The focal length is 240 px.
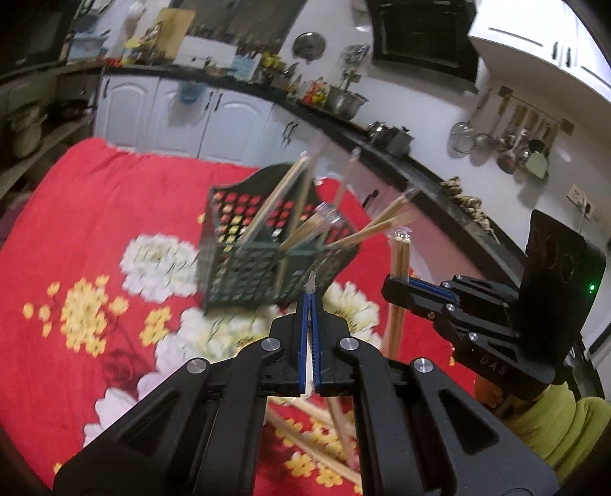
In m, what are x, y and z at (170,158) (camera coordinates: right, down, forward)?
(-0.321, -0.203, 0.470)

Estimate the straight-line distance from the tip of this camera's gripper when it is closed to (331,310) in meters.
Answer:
0.21

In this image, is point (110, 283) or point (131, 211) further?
point (131, 211)

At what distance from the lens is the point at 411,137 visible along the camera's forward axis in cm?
109.3

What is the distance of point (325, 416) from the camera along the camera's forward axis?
0.20 m

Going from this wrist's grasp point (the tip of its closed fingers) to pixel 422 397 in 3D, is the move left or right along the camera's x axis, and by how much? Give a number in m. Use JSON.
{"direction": "right", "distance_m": 0.034}

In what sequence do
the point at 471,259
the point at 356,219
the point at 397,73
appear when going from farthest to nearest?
the point at 397,73 → the point at 356,219 → the point at 471,259

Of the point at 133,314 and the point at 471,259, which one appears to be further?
the point at 471,259

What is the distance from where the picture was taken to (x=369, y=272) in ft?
1.44

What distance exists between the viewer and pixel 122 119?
1.04m

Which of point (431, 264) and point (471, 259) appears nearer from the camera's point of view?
point (471, 259)

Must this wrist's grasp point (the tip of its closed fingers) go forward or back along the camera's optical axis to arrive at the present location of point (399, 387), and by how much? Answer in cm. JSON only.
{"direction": "back", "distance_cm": 6.7}

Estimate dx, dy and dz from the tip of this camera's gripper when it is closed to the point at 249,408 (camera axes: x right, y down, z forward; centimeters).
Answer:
(-1.5, 1.0, -7.9)

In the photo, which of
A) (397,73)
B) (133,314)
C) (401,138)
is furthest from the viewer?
(397,73)

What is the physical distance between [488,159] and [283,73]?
1738mm

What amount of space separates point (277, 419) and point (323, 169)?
2.971 feet

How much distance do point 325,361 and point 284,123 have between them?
56.41 inches

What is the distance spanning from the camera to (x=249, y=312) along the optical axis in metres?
0.27

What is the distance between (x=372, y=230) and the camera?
0.809ft

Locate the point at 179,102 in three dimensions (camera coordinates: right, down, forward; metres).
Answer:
(-0.814, -0.912, 1.160)

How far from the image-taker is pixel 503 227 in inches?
29.69

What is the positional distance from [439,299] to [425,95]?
1.44 metres

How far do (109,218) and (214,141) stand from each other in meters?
1.44

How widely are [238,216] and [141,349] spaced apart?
7.21 inches

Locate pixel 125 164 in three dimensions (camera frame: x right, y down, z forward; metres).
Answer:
(-0.380, -0.166, 0.371)

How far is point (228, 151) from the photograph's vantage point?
1568mm

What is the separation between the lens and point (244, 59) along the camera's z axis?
1508 mm
